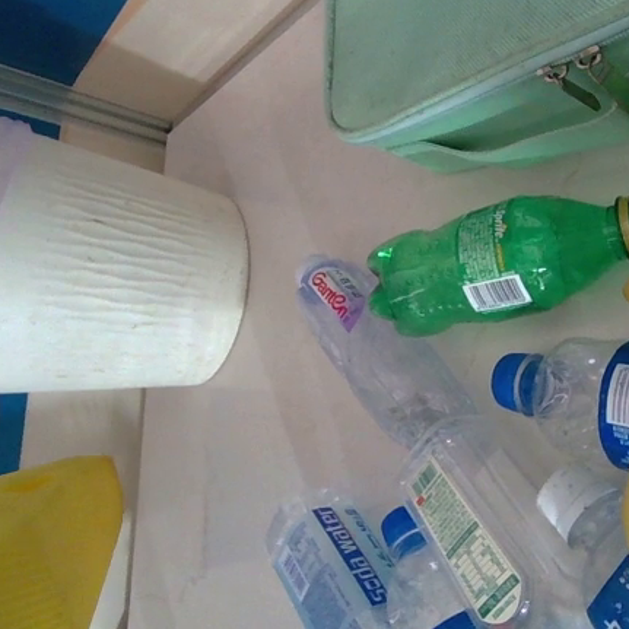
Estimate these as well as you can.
If a grasp were aimed at the exact centre of this view, on which side of the mint-green zip case at (486,47) would the gripper close, right or left? -> left
If a hook dragged the mint-green zip case at (486,47) horizontally until it lined up with the picture's centre, would it move right or left? -> left
